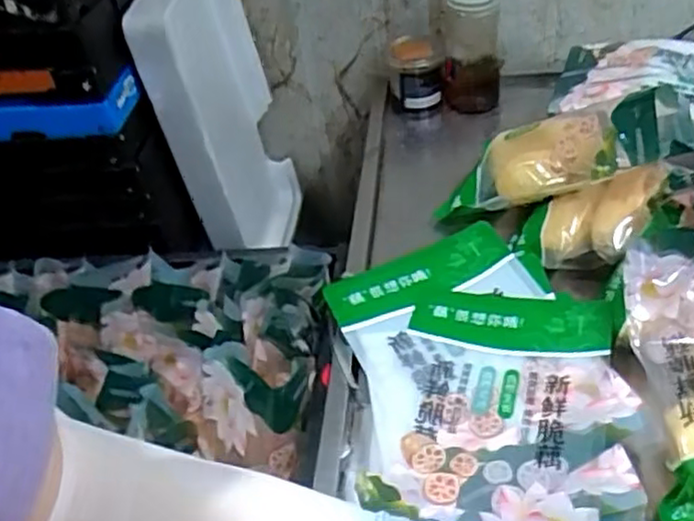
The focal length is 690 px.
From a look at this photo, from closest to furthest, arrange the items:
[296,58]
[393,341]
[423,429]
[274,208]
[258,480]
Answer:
[258,480], [423,429], [393,341], [296,58], [274,208]

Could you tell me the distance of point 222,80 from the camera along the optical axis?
1190mm

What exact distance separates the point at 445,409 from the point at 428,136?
1.798ft

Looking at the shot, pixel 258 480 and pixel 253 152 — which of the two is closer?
pixel 258 480

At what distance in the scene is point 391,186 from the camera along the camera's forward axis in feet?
3.40

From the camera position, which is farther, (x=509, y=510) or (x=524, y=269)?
(x=524, y=269)

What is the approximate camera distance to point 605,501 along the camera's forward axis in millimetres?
522

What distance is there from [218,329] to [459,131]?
50.0 centimetres

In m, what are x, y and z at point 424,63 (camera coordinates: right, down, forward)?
(0.115, -0.287, 1.020)

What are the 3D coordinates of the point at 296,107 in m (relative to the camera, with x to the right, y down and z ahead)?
(-0.081, -0.256, 1.211)

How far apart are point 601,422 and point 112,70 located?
61.2cm

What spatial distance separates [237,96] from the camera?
1.21 metres

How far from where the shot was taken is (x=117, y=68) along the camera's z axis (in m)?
0.80

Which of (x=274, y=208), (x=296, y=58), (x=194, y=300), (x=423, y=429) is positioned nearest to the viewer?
(x=423, y=429)

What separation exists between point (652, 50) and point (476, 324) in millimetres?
526

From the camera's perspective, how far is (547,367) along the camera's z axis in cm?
63.1

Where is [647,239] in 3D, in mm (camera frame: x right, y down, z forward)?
(298, -21, 654)

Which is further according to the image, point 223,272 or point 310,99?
point 310,99

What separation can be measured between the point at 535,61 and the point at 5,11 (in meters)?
0.72

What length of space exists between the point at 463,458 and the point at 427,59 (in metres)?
0.63

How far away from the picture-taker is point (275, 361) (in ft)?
2.49

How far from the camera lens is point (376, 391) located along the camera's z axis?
639mm

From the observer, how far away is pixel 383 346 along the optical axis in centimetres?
67.7
